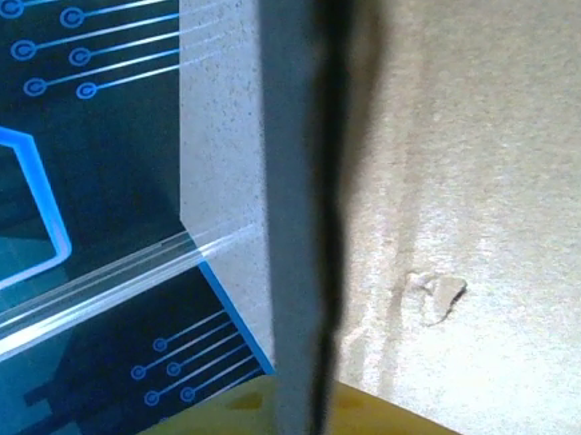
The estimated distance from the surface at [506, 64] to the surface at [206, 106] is 12.2 in.
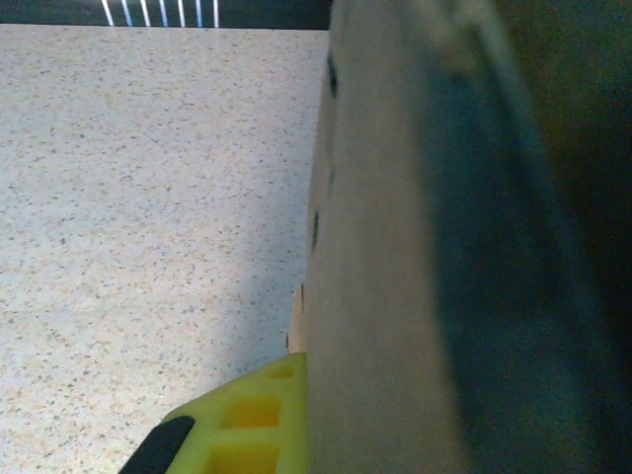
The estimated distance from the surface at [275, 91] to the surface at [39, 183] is 9.6 in.
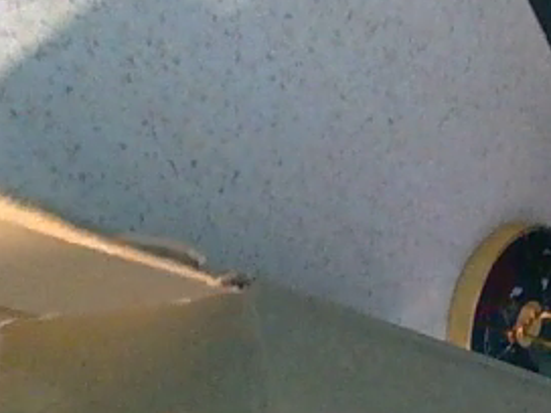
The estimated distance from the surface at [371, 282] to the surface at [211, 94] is 6.6 in.
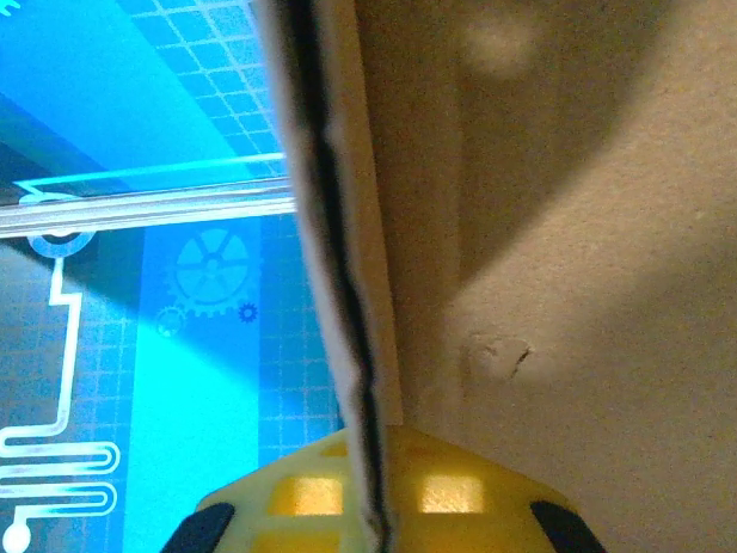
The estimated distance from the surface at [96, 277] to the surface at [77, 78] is 13.8 in.
